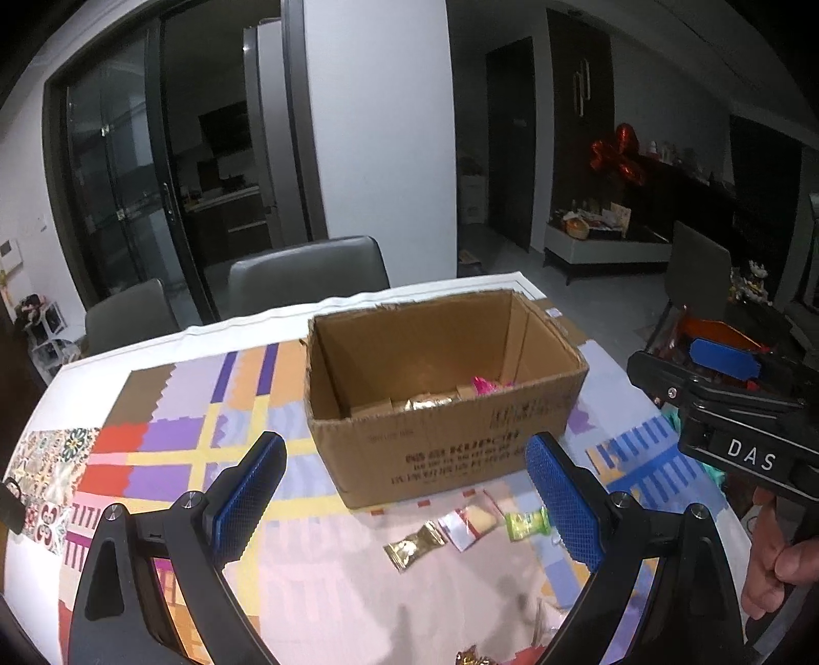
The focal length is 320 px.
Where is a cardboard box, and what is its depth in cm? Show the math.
Position in the image: (371, 361)
Opposite edges: (430, 300), (464, 485)
Apparent size = √((464 − 430)² + (485 − 300)²) = 188 px
Physical size ≈ 19.7 cm
Depth = focal length × physical size / apparent size = 320 × 19.7 / 188 = 33.5 cm
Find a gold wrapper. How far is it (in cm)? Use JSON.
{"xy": [428, 538], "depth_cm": 26.5}
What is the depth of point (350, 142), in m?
1.066
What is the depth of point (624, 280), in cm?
225.0
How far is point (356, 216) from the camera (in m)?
1.266
